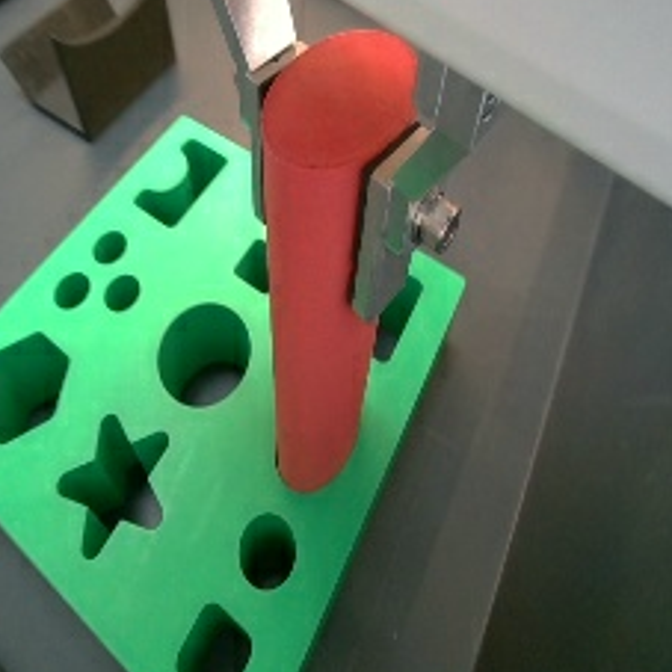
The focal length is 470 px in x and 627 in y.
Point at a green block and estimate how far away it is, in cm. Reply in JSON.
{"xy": [167, 522], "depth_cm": 22.4}
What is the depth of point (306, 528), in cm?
22.2
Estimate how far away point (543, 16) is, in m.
0.06
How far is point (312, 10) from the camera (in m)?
0.51
